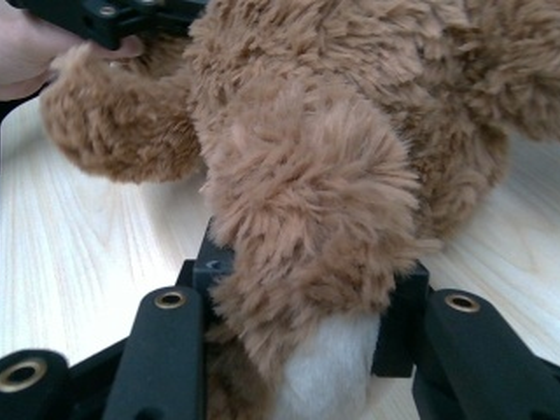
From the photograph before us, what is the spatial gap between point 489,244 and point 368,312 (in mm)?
123

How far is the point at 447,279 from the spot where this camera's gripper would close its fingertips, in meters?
0.092

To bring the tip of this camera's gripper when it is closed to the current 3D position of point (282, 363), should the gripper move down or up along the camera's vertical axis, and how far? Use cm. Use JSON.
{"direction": "down", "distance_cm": 2.3}

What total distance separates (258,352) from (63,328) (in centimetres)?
15.8

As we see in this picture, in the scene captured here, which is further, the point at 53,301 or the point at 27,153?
the point at 27,153

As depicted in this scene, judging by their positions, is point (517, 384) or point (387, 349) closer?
point (517, 384)

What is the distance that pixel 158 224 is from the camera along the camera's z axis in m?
0.217

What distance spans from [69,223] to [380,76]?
0.213 metres

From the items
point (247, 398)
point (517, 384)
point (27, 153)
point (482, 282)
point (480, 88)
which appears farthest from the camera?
point (27, 153)

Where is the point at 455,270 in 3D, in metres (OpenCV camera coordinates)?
(0.076, 0.026, 0.169)

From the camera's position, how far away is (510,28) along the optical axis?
0.098 m

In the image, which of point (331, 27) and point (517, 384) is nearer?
point (517, 384)

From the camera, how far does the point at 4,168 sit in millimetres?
282

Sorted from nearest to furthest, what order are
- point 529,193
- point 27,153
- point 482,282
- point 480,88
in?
point 480,88 < point 482,282 < point 529,193 < point 27,153

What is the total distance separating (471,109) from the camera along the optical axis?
4.71 inches

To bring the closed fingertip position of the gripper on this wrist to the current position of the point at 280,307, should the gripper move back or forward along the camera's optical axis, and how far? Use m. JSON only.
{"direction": "back", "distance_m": 0.039}

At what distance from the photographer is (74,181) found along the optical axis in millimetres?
256

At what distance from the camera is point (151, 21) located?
183 millimetres

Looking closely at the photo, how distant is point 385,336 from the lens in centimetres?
8.5

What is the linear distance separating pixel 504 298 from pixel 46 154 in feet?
1.011

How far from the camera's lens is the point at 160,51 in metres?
0.198

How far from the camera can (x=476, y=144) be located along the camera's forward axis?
133 millimetres

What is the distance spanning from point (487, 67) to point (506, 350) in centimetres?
7.9

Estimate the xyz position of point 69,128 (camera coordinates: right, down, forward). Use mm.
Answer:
(-90, -35, 156)

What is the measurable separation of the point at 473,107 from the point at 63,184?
0.251 meters

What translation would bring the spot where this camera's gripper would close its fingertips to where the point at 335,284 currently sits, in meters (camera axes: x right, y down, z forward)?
(0.009, 0.008, -0.038)

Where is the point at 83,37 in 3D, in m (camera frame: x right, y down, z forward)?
(-0.098, -0.086, 0.182)
